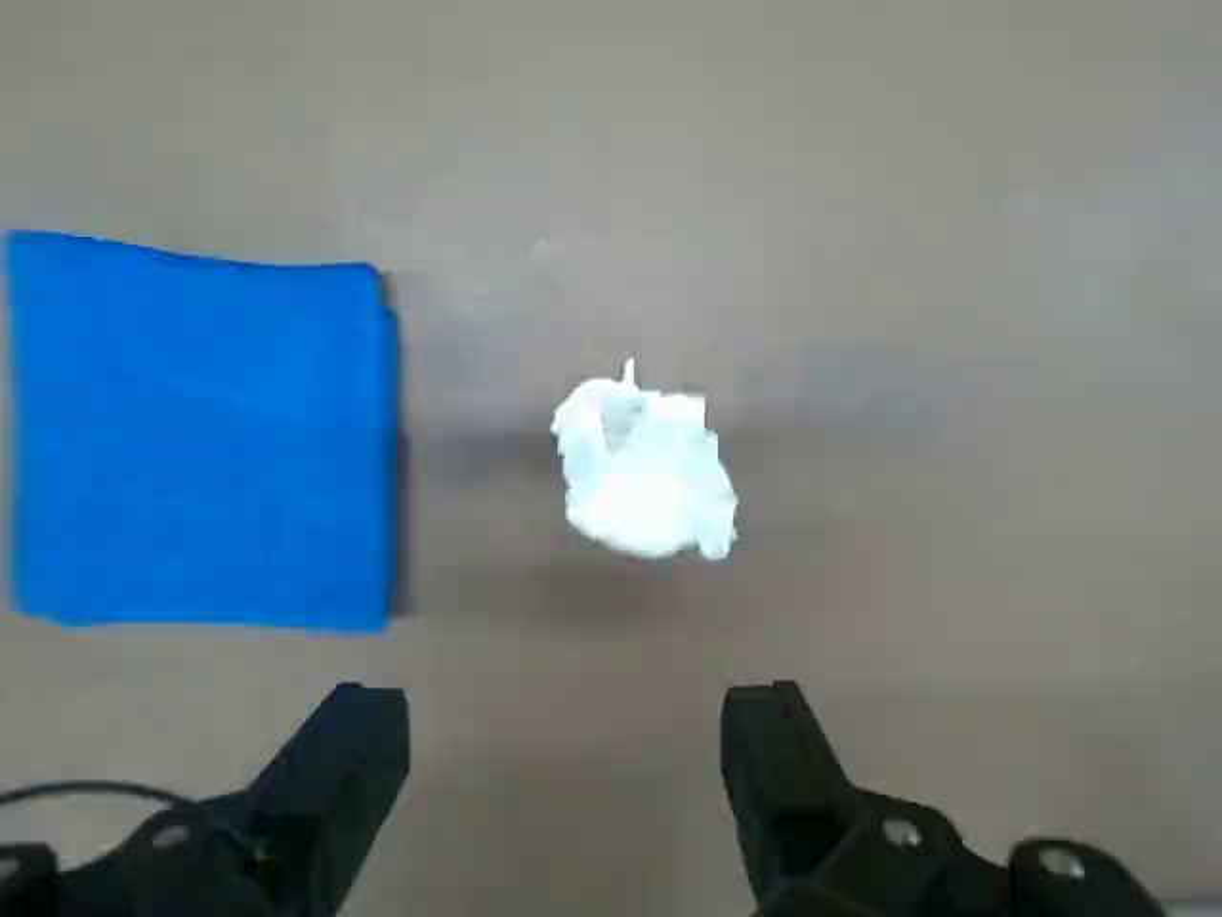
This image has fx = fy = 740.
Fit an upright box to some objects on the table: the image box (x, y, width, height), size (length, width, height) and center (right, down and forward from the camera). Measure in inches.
1. crumpled white tissue: [552, 359, 185, 201], [3.7, 3.3, 1.4], [0.6, 0.1, 14.9] in

